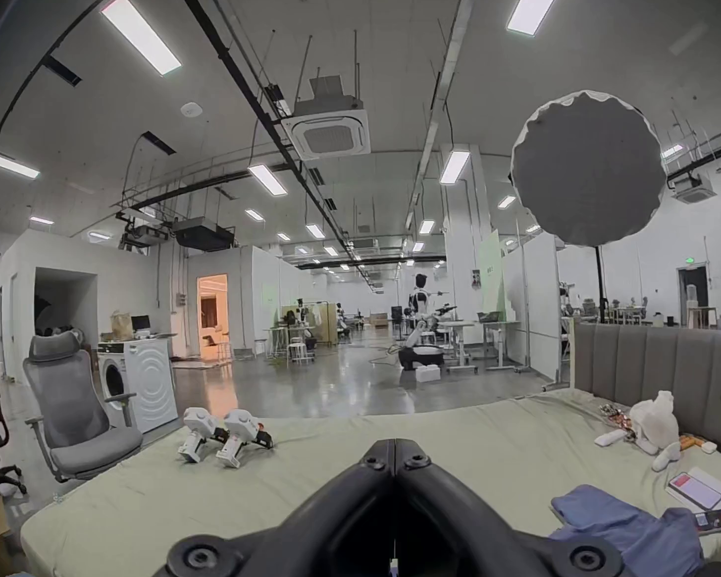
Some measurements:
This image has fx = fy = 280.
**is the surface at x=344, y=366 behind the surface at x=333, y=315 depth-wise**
Nope

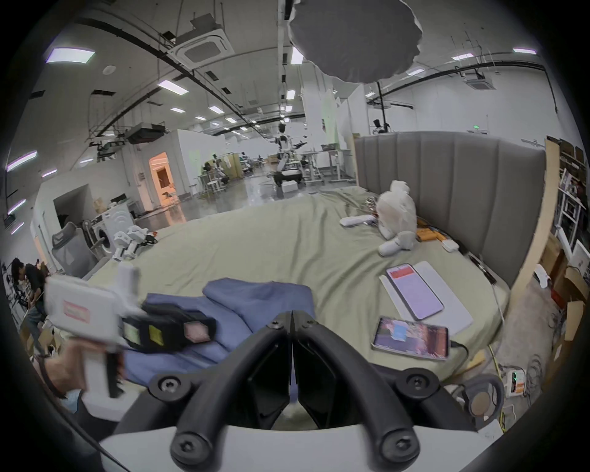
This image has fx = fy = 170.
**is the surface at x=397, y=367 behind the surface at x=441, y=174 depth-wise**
Nope

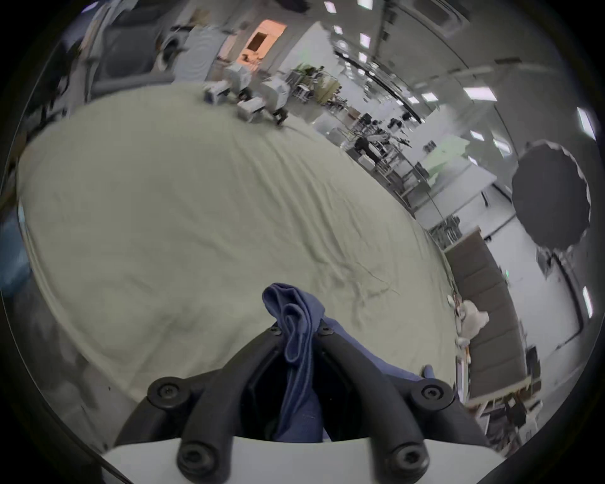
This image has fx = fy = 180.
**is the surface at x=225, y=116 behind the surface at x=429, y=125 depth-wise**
Nope

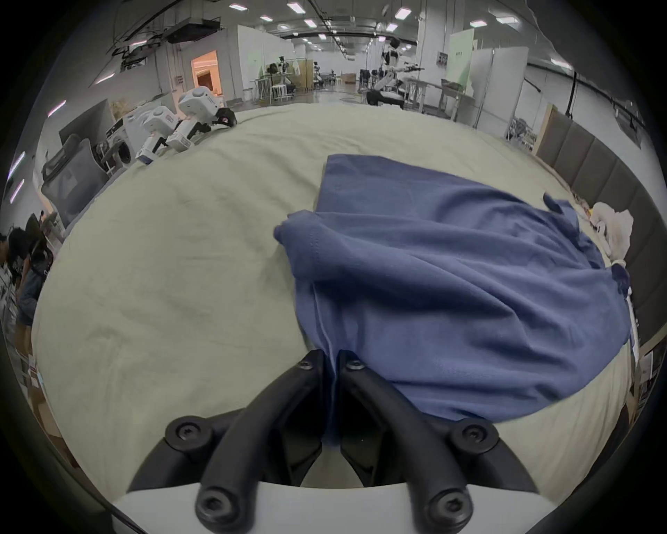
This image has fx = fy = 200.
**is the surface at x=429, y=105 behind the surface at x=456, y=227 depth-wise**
Yep

